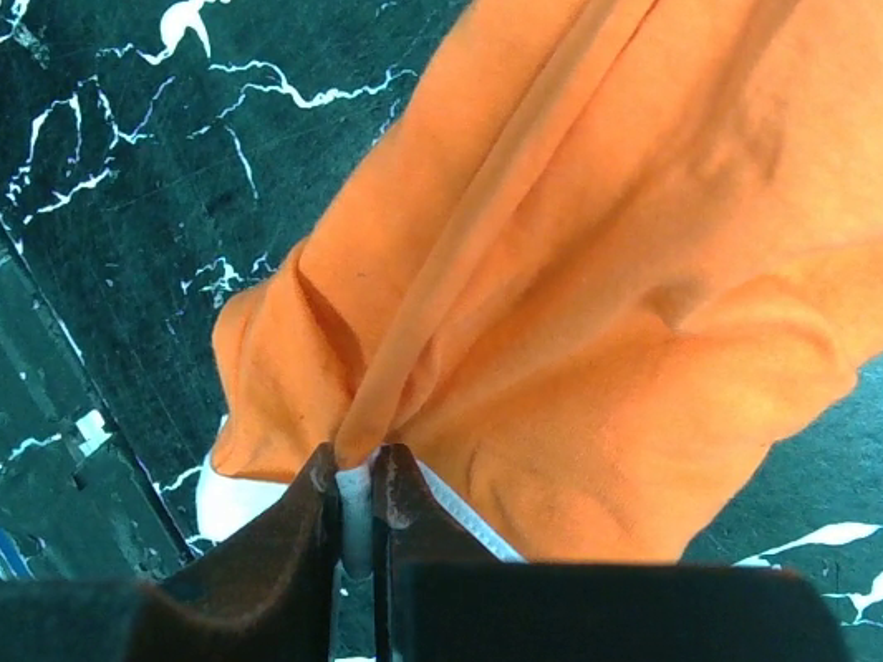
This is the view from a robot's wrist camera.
Q: Give the horizontal offset in the image from the fingertips to the bright orange cloth garment at pixel 711,167.
A: Just about 6.1 centimeters to the right.
Q: From the tips of the fingers, how far forward along the approach axis is the bright orange cloth garment at pixel 711,167?
A: The bright orange cloth garment at pixel 711,167: 2.1 centimeters.
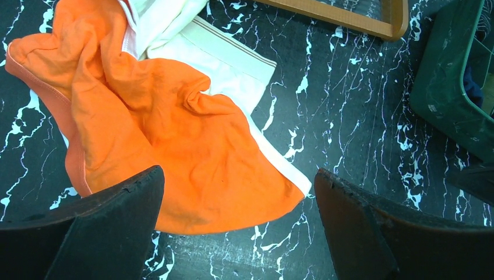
Q: Give the horizontal offset in the image from the fingertips to the bright orange cloth garment at pixel 138,119.
A: Just about 10.6 centimeters to the left.
Q: From the tips of the fingers, how far forward along the approach axis is the bright orange cloth garment at pixel 138,119?
A: The bright orange cloth garment at pixel 138,119: 10.4 centimeters.
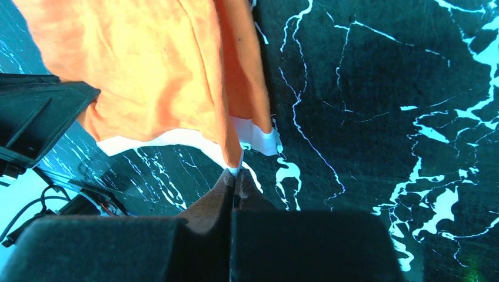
Q: Give the horizontal offset in the image from the fingertips to the orange cloth at pixel 165,53.
A: Just about 4.1 centimeters to the left.
Q: From the tips of the fingers, how far forward along the approach axis is the orange cloth at pixel 165,53?
A: The orange cloth at pixel 165,53: 5.4 centimeters.
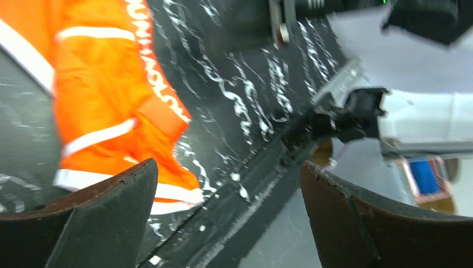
Q: Give the horizontal offset in the image from the fingertips to the bright orange cloth garment at pixel 77,42.
A: Just about 16.1 centimeters to the left.
Q: From the tips of the fingers, how far forward along the approach axis is the bright orange cloth garment at pixel 77,42?
A: The bright orange cloth garment at pixel 77,42: 15.6 centimeters.
